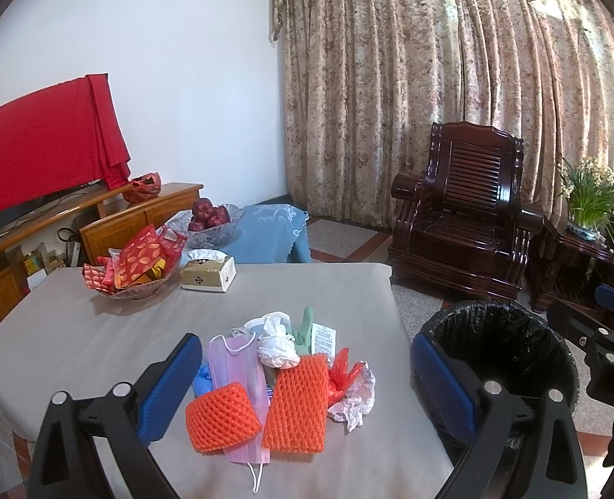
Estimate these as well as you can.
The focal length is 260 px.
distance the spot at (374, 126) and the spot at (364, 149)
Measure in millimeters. About 229 mm apart.
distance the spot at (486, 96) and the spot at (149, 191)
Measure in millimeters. About 2294 mm apart.
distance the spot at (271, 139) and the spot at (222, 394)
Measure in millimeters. About 2586 mm apart.
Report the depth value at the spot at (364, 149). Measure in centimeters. 206.6 cm.
